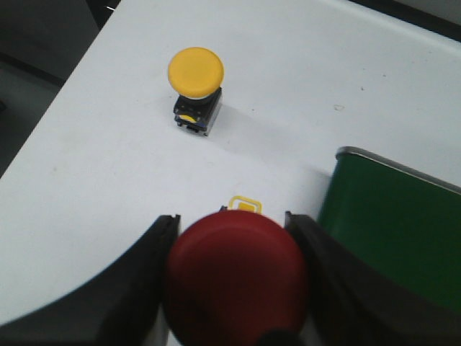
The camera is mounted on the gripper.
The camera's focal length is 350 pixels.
1. I want to know how far the yellow button at (x=196, y=68) is from the camera. [centimeters]
24.0
2. The yellow button at (x=196, y=68) less wide than 2 cm? Write 1 for yes and 0 for no.
0
